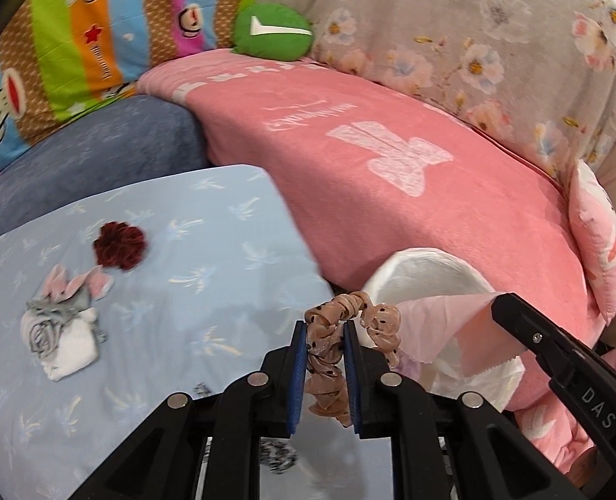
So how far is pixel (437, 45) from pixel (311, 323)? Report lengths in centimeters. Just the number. 98.9
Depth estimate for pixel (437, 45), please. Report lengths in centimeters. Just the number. 62.8
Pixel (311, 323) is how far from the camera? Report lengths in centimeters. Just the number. 11.9
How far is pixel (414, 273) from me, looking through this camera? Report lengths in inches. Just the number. 14.8
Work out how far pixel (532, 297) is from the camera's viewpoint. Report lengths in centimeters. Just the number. 30.7
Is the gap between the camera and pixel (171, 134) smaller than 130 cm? yes
